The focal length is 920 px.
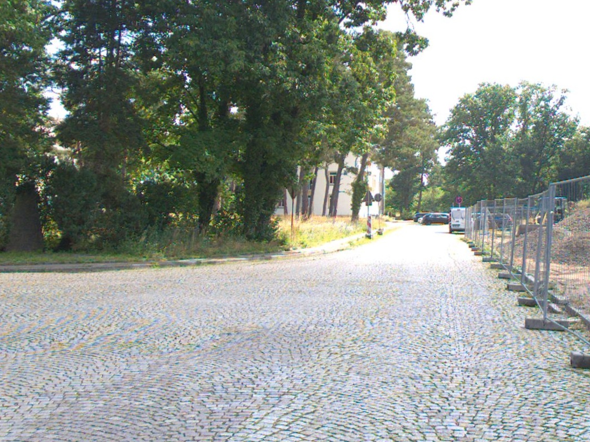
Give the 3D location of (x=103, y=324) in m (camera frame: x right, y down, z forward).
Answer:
(-2.59, 1.34, 12.75)

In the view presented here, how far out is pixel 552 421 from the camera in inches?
262

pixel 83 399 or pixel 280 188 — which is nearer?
pixel 83 399

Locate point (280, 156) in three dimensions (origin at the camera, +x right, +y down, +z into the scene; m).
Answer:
(-0.53, -2.37, 35.43)

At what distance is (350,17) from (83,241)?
53.2 ft

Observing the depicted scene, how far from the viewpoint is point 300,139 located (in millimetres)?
34518

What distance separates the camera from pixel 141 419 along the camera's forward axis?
6.74m

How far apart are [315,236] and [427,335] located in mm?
33384

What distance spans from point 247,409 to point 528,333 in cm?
561

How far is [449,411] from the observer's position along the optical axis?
7.06 meters

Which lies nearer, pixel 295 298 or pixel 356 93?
pixel 295 298

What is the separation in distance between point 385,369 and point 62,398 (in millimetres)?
3092

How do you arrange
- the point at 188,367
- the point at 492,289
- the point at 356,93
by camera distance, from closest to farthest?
the point at 188,367
the point at 492,289
the point at 356,93

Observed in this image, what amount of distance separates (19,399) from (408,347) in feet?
14.8

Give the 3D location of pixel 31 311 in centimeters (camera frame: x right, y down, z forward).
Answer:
(-400, 131, 1444)

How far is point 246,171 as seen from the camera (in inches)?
1456

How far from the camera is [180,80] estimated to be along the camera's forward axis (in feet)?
120

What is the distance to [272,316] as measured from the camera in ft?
43.7

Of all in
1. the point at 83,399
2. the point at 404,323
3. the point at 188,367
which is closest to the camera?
the point at 83,399

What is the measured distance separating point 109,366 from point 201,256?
75.8ft

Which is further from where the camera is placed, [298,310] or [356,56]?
[356,56]

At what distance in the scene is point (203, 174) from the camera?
1517 inches

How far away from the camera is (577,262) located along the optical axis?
110 feet
